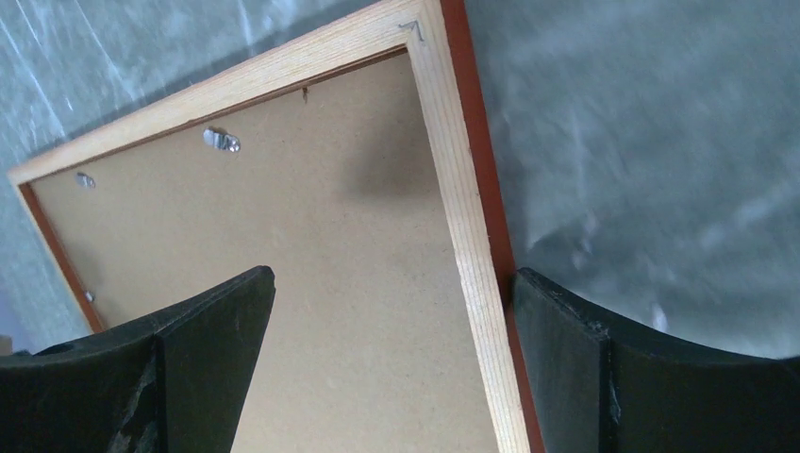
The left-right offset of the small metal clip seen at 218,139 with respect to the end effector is 9.0cm left.
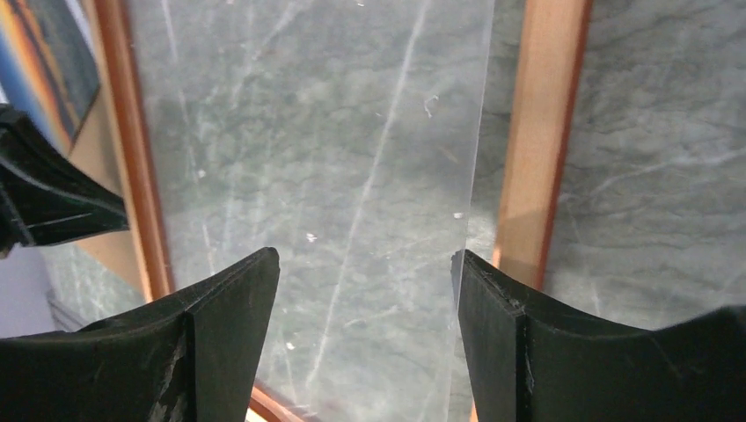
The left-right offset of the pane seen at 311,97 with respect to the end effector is 3.1cm left.
